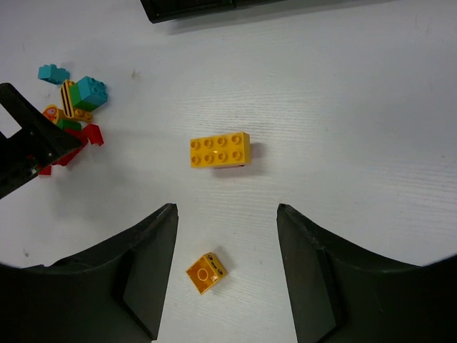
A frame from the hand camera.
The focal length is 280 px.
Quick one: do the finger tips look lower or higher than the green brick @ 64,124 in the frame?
The finger tips are lower in the frame.
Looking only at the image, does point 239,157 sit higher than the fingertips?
Yes.
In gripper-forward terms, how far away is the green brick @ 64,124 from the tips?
234 mm along the approach axis.
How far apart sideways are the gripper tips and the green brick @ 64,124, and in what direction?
About 237 mm left, I think.
